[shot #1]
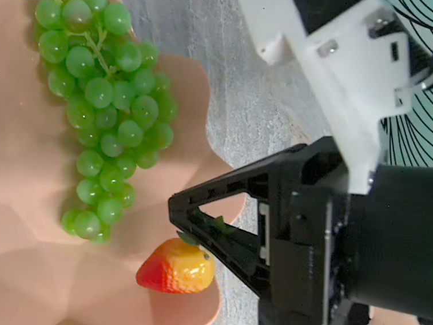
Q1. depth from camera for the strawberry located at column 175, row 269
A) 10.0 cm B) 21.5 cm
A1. B

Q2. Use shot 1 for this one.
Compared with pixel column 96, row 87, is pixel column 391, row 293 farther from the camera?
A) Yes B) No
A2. B

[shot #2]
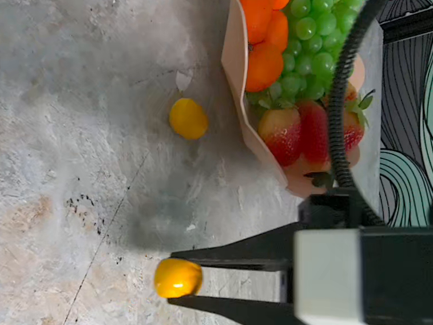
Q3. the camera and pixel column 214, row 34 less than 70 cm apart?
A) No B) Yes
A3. B

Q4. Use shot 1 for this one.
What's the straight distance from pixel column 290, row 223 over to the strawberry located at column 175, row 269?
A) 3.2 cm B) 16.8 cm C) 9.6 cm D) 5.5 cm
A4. C

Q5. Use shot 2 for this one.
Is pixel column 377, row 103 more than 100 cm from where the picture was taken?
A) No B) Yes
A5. A

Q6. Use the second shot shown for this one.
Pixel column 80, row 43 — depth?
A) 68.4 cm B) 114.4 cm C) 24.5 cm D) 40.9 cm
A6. C

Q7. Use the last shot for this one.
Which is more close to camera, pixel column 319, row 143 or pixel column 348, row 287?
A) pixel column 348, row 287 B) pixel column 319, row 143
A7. A

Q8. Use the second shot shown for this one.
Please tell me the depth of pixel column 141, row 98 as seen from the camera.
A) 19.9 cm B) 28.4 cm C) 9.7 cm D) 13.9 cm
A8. B

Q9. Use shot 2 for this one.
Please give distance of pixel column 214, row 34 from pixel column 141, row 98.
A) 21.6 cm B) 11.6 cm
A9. B

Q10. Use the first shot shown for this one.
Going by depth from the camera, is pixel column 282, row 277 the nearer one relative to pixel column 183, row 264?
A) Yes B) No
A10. A

